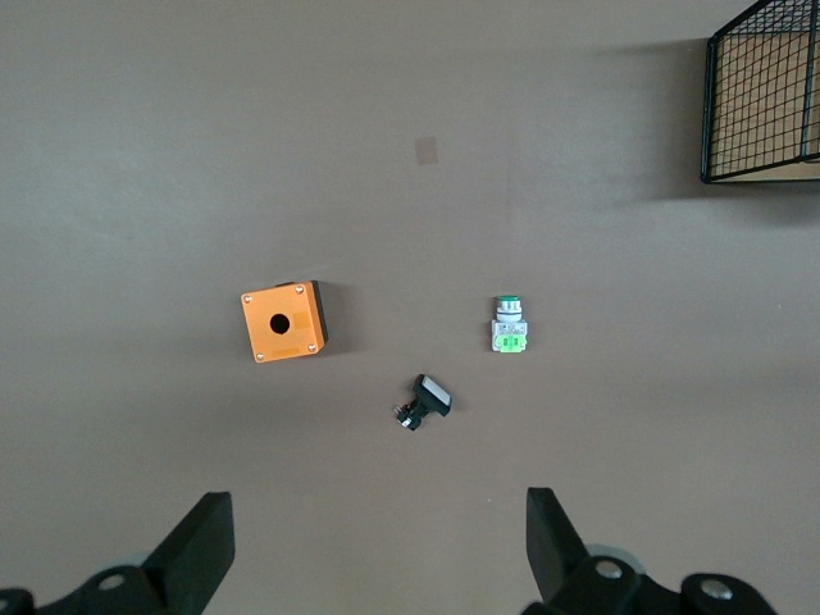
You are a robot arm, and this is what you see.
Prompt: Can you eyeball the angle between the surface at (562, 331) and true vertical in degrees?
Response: 90°

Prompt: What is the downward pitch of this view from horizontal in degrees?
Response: 82°

